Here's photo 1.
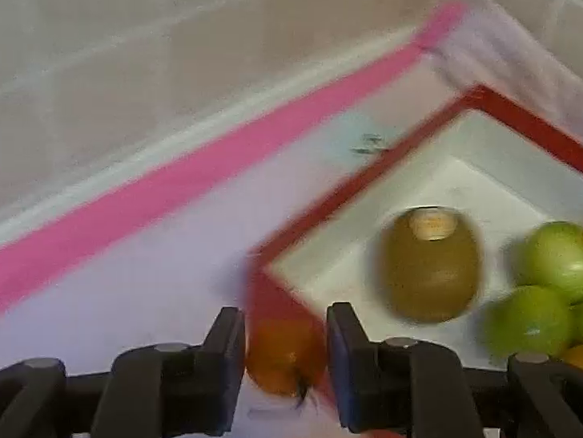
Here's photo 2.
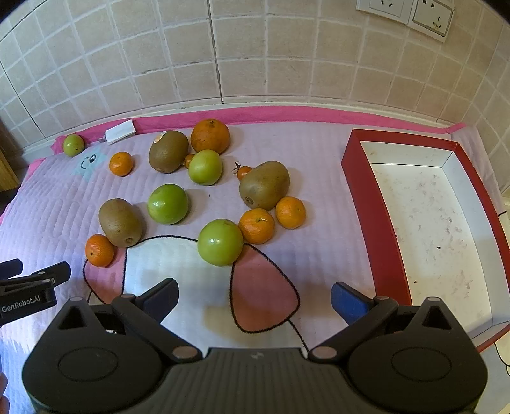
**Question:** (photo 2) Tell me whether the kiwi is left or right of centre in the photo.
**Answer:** left

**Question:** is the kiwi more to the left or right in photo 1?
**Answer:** right

